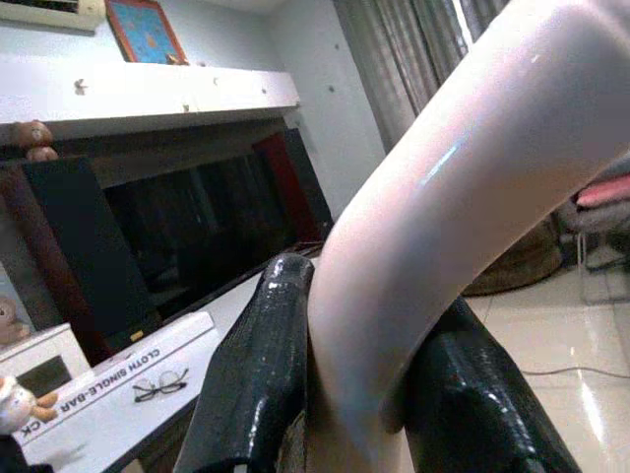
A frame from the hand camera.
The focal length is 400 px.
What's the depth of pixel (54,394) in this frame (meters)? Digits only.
0.684
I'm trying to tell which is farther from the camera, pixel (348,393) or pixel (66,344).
pixel (66,344)
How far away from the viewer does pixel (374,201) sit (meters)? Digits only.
0.064
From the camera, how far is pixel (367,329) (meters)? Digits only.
0.063
